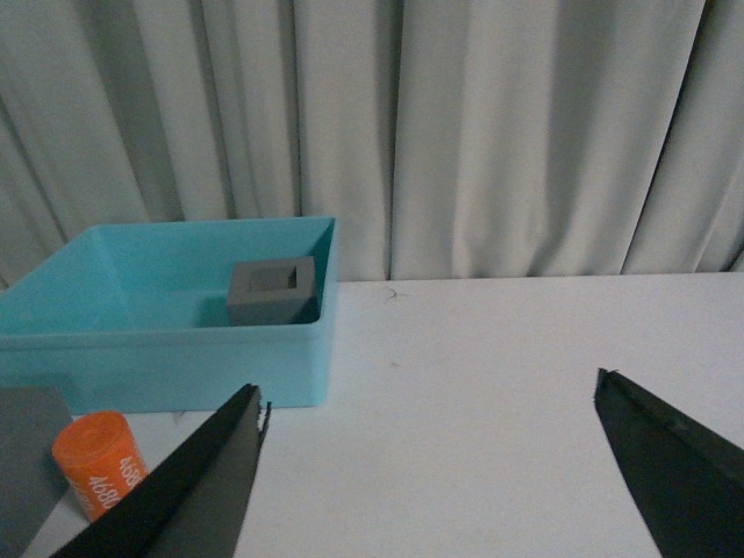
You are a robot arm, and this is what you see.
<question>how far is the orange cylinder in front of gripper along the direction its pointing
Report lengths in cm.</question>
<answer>12.9</answer>
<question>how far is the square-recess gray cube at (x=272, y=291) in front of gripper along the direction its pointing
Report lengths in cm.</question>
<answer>34.0</answer>
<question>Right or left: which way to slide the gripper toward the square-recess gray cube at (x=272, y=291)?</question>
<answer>left</answer>
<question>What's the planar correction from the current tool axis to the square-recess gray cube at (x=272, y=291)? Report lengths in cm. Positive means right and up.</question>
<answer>[-11.4, -17.9]</answer>
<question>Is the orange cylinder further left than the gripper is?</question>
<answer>Yes.</answer>
